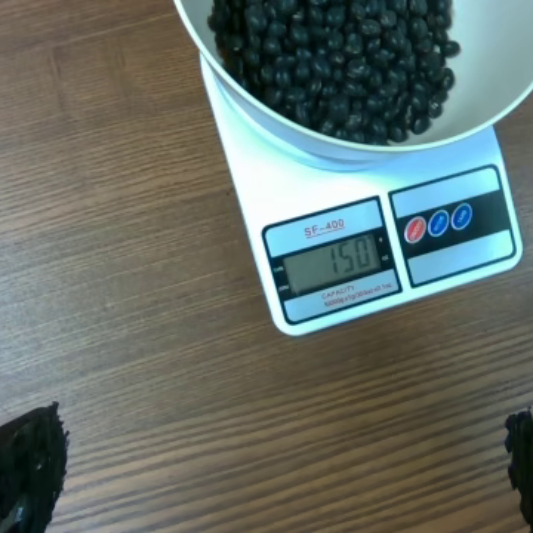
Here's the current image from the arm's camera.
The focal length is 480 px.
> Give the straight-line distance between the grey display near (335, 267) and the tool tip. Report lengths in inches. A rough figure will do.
I'd put it at 7 inches.
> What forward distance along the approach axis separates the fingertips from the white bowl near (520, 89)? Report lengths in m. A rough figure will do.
Approximately 0.13 meters.
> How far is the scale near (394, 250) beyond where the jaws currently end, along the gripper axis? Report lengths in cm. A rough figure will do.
Approximately 17 centimeters.
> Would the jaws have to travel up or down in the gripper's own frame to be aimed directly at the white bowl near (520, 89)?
You'd move up.
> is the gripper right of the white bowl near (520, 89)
no
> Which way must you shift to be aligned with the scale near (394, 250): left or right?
Should be right.
